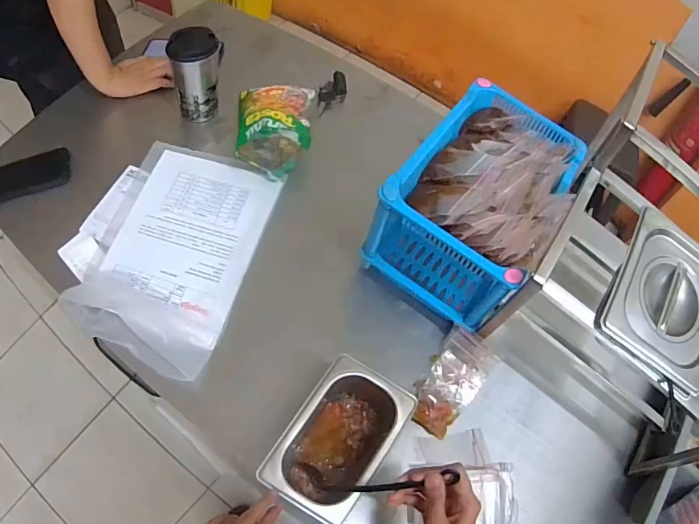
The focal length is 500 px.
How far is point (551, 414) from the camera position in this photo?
0.67 meters

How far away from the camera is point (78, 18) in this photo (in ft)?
2.21

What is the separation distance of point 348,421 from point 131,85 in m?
0.70

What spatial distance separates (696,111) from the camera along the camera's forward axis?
4.191ft

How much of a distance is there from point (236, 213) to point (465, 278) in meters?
0.36

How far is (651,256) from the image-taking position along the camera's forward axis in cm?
49.9

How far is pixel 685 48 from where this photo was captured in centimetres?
116.8

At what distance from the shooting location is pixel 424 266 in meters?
0.75

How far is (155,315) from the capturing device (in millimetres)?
607

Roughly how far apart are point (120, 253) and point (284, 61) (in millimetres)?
516

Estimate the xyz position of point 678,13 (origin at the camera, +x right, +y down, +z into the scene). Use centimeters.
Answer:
(102.8, -75.5, 112.1)

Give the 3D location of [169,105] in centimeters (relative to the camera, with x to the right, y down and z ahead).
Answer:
(-34.0, -30.1, 86.4)

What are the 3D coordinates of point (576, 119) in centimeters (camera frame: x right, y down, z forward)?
(74.2, -45.7, 143.7)

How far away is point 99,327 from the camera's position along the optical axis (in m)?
0.64

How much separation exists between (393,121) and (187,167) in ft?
1.29

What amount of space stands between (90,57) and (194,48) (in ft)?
0.70

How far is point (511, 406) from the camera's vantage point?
663 mm

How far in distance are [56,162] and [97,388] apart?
2.726 feet
